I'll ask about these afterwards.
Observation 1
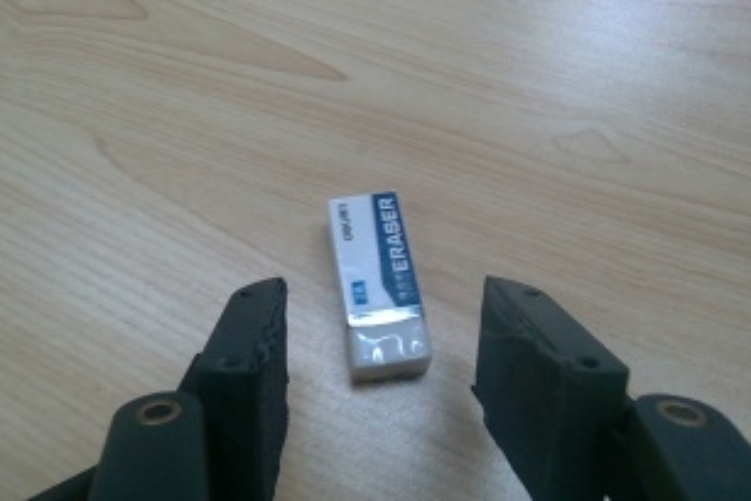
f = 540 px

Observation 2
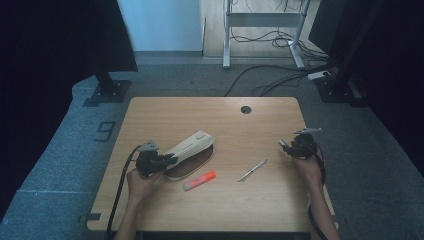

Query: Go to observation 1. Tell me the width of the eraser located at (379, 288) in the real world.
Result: approx. 1.7 cm
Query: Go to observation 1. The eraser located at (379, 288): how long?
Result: approx. 4.4 cm
